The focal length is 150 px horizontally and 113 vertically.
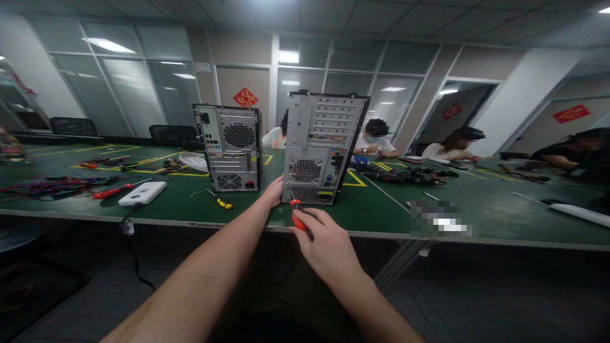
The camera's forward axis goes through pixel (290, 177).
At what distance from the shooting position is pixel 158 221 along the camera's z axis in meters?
0.40

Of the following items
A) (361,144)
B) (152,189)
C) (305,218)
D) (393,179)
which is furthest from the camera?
(361,144)

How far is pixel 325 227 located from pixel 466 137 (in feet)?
6.66

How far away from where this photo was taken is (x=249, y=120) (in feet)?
1.41

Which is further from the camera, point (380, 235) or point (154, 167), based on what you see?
point (154, 167)

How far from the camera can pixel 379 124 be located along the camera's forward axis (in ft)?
4.39

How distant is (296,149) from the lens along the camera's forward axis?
0.40 metres

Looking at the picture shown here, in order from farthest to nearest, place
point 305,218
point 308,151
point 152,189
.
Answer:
point 152,189
point 308,151
point 305,218

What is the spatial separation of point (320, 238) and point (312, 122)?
1.070 feet

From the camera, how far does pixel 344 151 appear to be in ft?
1.32

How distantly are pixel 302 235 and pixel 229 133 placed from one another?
406 millimetres

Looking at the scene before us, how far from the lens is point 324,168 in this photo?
42.9 centimetres

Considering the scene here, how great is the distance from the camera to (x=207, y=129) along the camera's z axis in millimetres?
425

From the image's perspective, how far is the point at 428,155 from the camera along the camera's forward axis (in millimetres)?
1676

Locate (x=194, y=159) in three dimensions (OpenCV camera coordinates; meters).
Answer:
(-0.474, -0.115, 0.743)

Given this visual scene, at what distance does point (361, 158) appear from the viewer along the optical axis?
1085mm

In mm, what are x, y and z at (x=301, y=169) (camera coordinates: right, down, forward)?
(30, -30, 433)

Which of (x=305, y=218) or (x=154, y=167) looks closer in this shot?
(x=305, y=218)

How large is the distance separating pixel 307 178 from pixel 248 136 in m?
0.24

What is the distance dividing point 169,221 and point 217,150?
0.29m

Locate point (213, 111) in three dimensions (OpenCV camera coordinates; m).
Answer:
(-0.205, -0.234, 0.399)

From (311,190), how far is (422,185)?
64.4 centimetres
